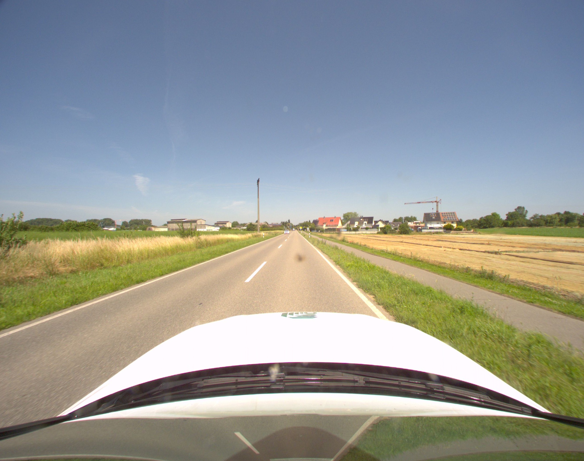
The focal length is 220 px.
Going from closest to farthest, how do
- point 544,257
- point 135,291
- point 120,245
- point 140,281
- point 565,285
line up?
point 135,291 < point 140,281 < point 565,285 < point 120,245 < point 544,257

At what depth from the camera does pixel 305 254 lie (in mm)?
13872

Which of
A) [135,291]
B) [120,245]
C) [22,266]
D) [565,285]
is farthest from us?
[120,245]

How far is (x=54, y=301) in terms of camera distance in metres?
4.74

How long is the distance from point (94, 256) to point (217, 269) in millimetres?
5172

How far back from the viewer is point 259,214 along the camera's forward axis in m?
45.1

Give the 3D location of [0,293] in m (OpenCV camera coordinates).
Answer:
(-6.97, 1.50, 5.15)

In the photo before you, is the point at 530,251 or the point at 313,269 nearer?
the point at 313,269

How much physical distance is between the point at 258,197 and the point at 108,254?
35.3m

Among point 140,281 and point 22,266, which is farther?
point 22,266

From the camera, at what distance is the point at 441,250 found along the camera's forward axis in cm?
2126

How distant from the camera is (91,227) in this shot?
40.0 m

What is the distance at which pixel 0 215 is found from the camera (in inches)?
383

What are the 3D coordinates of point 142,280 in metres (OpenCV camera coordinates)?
(-4.84, 1.60, 6.90)

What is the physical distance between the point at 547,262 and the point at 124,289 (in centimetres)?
2186

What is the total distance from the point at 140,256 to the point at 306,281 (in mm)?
10131

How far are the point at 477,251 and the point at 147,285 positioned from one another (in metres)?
26.8

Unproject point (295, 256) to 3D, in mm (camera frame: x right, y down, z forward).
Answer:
(-19, 1537, 12473)

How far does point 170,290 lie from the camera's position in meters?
5.63

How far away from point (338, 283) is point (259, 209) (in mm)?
40260

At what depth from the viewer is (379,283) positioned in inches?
220

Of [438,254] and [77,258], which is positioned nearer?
[77,258]

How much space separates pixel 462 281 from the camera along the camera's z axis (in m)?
8.30
